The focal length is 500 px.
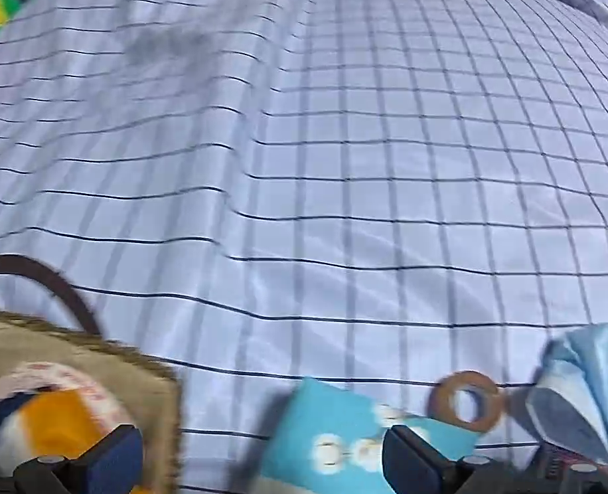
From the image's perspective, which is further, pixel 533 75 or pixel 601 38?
pixel 601 38

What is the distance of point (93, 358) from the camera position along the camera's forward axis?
0.210m

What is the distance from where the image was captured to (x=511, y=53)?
48.7 cm

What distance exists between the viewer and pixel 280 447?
0.226 meters

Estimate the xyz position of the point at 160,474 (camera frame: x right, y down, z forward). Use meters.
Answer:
(-0.059, 0.093, 0.183)

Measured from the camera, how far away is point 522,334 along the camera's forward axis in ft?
0.984

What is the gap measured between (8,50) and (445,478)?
707 mm

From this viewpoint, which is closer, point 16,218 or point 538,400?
point 538,400

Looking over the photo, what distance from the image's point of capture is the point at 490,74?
45.6 centimetres

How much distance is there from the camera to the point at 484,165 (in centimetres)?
37.5

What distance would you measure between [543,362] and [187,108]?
32.0 cm

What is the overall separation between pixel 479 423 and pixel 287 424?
120 millimetres

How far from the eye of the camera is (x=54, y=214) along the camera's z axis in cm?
33.2

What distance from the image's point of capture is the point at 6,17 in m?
0.602

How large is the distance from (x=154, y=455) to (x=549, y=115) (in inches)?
16.93

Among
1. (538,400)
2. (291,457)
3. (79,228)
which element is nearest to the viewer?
(291,457)

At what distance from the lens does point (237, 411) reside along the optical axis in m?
0.282

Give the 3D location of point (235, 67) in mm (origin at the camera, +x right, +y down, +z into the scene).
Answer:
(-55, -154, 402)

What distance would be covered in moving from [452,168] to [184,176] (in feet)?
0.663

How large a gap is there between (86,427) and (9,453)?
1.34 inches

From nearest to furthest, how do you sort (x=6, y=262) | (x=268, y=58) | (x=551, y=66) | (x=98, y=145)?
1. (x=6, y=262)
2. (x=98, y=145)
3. (x=268, y=58)
4. (x=551, y=66)

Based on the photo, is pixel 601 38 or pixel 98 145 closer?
pixel 98 145

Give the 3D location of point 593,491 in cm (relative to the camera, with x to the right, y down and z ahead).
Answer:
(5.8, 4.4, 7.6)
